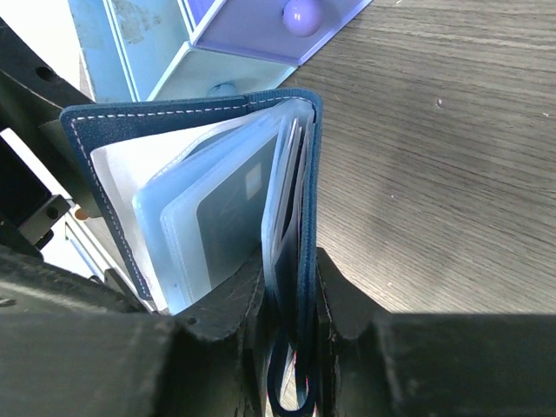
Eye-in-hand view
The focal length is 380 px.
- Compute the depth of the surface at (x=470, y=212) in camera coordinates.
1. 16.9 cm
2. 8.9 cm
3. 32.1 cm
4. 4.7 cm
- 1. 16.9 cm
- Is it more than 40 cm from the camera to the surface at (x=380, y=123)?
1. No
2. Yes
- 1. No
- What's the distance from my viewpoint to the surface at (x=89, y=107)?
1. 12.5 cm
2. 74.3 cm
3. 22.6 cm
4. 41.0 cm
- 1. 12.5 cm
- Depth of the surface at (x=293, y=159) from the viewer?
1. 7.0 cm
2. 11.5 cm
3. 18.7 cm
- 2. 11.5 cm
